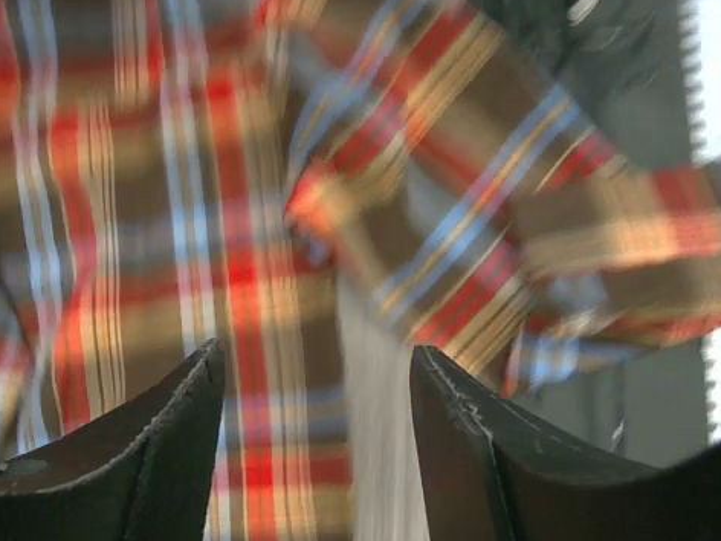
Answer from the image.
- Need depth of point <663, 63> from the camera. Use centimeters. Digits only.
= 33.3
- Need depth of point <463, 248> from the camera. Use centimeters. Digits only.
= 33.8
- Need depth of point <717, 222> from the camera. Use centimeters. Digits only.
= 31.0
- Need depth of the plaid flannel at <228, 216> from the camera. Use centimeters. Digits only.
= 35.3
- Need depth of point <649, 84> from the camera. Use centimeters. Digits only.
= 33.2
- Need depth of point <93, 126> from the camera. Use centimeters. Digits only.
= 36.9
